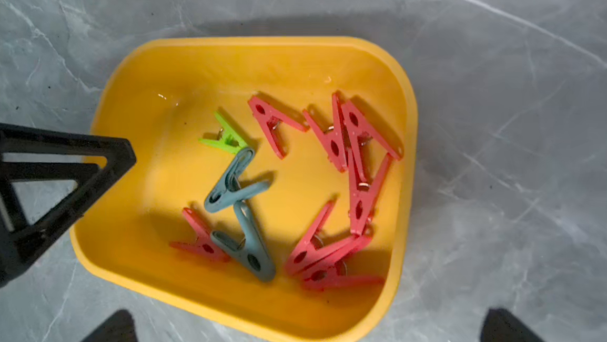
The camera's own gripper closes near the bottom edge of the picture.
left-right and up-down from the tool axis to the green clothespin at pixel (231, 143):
6 centimetres left, then 6 centimetres down.
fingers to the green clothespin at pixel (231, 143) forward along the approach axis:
20 centimetres.
